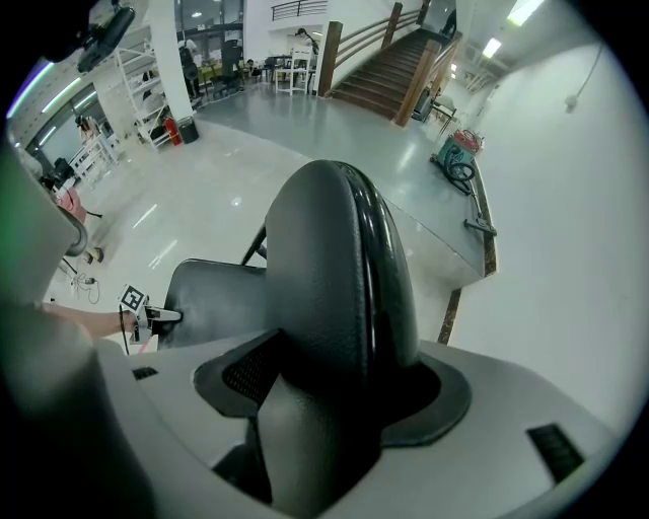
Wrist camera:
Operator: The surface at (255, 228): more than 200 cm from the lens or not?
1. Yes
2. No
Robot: 2
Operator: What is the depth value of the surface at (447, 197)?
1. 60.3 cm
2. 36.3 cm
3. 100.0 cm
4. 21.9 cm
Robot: 3
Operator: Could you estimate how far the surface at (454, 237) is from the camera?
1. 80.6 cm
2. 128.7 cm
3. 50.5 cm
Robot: 1
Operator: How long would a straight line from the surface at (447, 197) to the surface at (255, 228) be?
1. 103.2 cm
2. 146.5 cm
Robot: 2
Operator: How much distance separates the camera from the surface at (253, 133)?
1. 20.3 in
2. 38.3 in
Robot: 2
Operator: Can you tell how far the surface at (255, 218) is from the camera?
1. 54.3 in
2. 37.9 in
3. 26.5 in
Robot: 2
